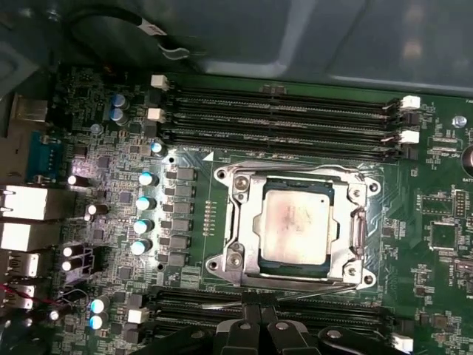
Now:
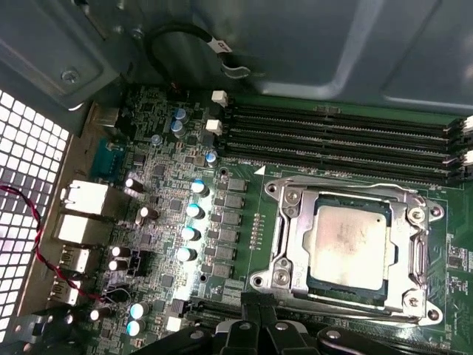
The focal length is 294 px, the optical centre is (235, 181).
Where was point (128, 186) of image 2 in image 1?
[71, 183]
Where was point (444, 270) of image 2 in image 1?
[379, 240]
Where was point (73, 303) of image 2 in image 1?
[29, 307]
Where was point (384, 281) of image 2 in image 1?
[327, 255]
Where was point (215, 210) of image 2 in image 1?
[166, 200]
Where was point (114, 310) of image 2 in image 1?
[75, 306]
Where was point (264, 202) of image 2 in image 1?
[215, 188]
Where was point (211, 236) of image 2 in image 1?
[164, 226]
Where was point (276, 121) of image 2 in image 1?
[221, 104]
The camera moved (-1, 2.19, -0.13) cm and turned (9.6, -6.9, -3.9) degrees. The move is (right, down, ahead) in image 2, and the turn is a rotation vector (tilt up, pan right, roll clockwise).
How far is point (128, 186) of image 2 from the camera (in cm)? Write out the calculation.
Match in image 1: (71, 183)
Lens distortion: small
Without the rotation = (71, 183) rotated by (-9.6, 6.9, 3.9) degrees = (112, 222)
Disparity in y = 222 - 186 = 36 px
Pixels from centre = 222 - 181 = 41 px
Depth = (focal length · move down - pixels from centre · move ahead) / disparity = (294 · 2.19 - 41 · (-0.13)) / 36 = (643.86 - (-5.33)) / 36 = 649.19 / 36 = 18.0 cm
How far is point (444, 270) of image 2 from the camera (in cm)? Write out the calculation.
Match in image 1: (379, 240)
Lens distortion: small
Without the rotation = (379, 240) rotated by (-9.6, 6.9, 3.9) degrees = (429, 313)
Disparity in y = 313 - 270 = 43 px
Pixels from centre = 313 - 181 = 132 px
Depth = (focal length · move down - pixels from centre · move ahead) / disparity = (294 · 2.19 - 132 · (-0.13)) / 43 = (643.86 - (-17.16)) / 43 = 661.02 / 43 = 15.4 cm
